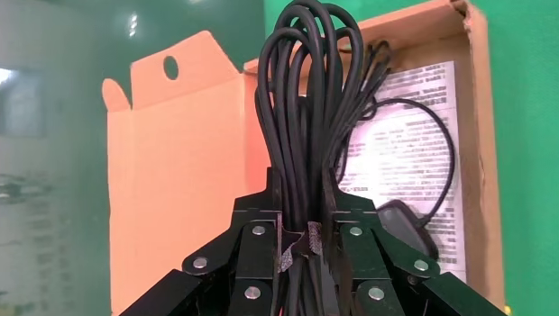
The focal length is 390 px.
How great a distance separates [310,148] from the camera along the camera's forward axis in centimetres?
15.5

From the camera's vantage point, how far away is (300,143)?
0.505ft

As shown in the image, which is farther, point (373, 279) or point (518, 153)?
point (518, 153)

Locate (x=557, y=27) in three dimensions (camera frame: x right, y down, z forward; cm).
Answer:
(15.6, -7.3, 22.1)

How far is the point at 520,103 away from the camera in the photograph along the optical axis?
0.763 feet

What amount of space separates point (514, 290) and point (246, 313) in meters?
0.215

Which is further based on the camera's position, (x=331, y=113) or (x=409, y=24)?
(x=409, y=24)

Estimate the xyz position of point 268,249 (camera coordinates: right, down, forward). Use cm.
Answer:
(-0.3, 2.6, 11.1)

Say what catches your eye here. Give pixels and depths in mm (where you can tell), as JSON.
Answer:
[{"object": "white sheet", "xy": [402, 132], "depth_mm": 279}, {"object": "black mouse", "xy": [406, 224], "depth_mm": 266}, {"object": "cable", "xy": [308, 89]}]

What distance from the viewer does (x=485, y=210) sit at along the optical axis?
0.759ft

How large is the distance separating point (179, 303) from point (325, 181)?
0.248 ft

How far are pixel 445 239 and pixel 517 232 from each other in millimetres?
43

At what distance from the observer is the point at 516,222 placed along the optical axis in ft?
0.767

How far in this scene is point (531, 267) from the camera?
0.228 metres

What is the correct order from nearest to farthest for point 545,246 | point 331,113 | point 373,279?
point 373,279
point 331,113
point 545,246

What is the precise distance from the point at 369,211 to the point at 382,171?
6.30 inches

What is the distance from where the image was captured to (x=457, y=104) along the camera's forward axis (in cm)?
25.5

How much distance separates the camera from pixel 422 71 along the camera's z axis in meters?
0.270
